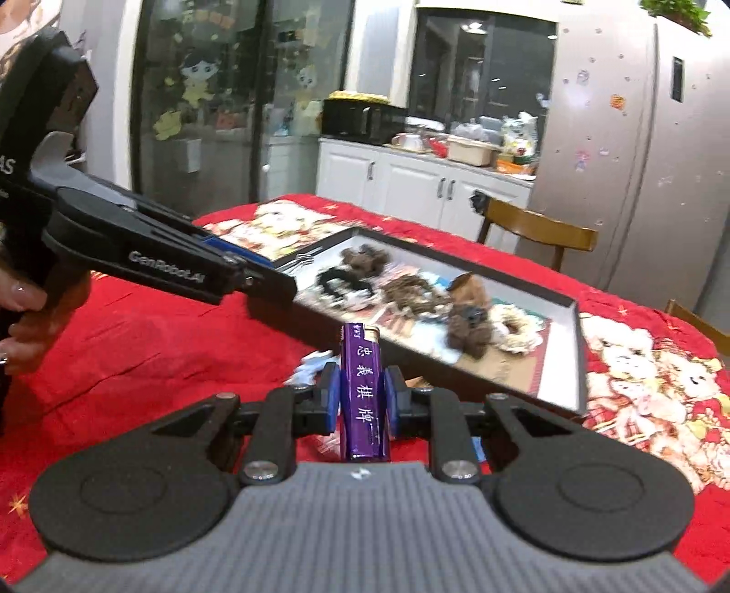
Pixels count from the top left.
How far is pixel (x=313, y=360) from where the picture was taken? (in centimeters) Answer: 27
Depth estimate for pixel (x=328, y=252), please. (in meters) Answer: 0.44
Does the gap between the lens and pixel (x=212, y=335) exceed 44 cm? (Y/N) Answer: N
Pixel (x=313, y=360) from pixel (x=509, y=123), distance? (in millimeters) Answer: 1931
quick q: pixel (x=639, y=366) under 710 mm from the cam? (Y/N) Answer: Y
